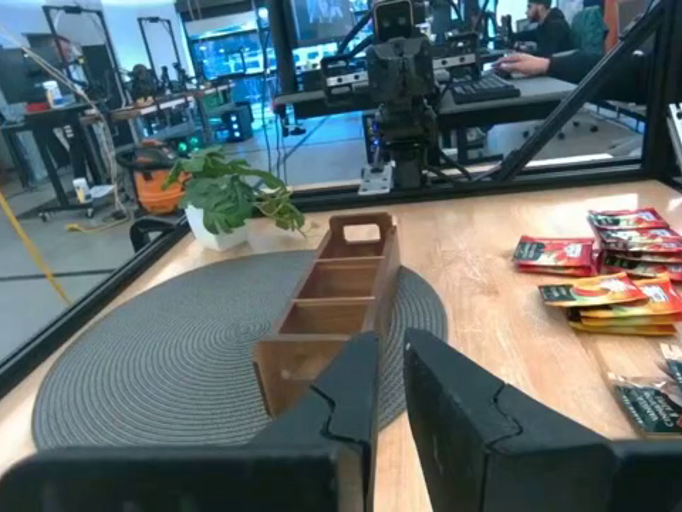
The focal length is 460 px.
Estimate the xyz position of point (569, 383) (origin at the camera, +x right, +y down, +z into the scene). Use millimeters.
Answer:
(162, 90, 323)

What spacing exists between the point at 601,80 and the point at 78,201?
4886 millimetres

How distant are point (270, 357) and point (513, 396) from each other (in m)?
0.252

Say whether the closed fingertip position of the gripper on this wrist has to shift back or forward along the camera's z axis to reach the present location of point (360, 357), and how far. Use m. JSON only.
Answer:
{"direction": "back", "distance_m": 0.022}

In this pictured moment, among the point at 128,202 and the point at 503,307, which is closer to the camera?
the point at 503,307

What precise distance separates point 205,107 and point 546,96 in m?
3.700

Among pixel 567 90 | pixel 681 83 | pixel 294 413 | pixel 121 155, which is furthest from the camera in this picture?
pixel 121 155

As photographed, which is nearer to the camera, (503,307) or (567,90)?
(503,307)

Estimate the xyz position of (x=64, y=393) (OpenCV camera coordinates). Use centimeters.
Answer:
(-24.2, 12.0, 40.0)

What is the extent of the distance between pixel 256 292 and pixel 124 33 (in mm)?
4767

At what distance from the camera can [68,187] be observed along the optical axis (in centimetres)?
468.6

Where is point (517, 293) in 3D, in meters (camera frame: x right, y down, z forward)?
(0.170, 0.036, 0.441)

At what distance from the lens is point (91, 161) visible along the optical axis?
453.9 cm

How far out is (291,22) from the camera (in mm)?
1154

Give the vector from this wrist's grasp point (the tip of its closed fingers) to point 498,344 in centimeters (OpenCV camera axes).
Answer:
(11.8, 5.2, 26.5)

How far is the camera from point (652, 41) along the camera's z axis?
0.625 metres

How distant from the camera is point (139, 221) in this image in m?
0.733

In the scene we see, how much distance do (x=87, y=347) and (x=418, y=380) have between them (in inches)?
18.63

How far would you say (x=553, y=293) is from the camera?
0.390 meters

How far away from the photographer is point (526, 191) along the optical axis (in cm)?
70.6

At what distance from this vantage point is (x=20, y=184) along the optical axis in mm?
4818

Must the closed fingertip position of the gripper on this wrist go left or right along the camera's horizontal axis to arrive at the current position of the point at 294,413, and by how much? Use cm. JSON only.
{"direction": "left", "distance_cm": 1.7}

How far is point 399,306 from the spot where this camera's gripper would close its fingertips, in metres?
0.346

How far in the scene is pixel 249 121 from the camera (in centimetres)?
434.0

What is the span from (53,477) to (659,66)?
2.583ft

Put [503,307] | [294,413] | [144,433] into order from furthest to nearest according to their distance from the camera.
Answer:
[503,307] → [144,433] → [294,413]

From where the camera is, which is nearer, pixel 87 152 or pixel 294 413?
pixel 294 413
